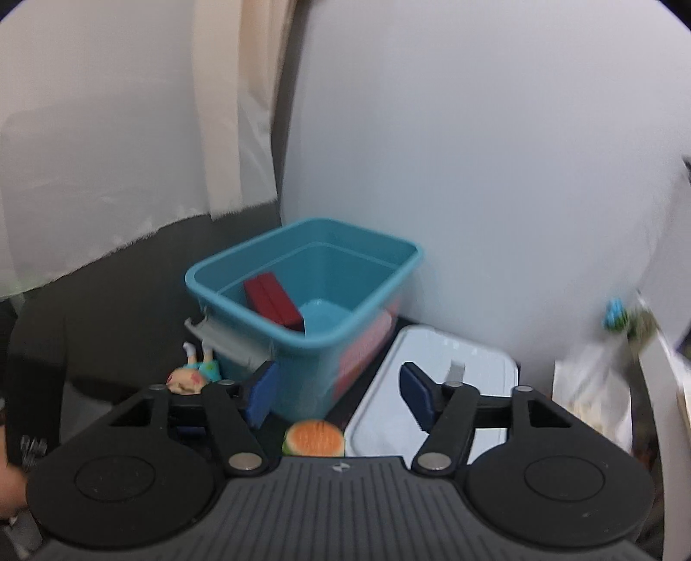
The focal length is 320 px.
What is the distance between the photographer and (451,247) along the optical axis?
0.459m

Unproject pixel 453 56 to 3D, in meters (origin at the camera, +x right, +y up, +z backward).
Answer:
(0.152, 0.325, -0.332)

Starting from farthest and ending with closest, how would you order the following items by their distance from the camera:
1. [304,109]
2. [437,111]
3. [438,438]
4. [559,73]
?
[304,109]
[437,111]
[559,73]
[438,438]

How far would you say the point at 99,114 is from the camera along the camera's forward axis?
8.30 inches

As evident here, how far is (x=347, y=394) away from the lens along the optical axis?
0.398 m

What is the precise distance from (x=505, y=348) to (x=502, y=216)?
212 mm

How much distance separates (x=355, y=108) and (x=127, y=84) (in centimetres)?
33.6

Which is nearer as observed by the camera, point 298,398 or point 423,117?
point 298,398

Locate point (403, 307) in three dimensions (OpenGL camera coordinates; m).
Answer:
(0.104, -0.023, -0.543)

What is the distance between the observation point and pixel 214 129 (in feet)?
1.094

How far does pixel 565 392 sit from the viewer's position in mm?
323

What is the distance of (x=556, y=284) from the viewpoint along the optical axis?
1.270ft

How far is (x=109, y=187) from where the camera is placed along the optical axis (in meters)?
0.246

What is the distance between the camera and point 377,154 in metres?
0.460

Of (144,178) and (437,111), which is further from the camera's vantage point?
(437,111)

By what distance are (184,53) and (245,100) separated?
126 millimetres

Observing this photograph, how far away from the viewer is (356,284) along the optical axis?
20.34 inches

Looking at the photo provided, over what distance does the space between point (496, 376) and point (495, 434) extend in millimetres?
119

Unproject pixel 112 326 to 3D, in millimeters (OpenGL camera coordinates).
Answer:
(-241, -35, -274)

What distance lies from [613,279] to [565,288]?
7.8cm

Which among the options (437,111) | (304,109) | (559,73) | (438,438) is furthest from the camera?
(304,109)

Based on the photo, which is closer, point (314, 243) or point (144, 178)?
point (144, 178)

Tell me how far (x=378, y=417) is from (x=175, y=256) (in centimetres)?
30.1
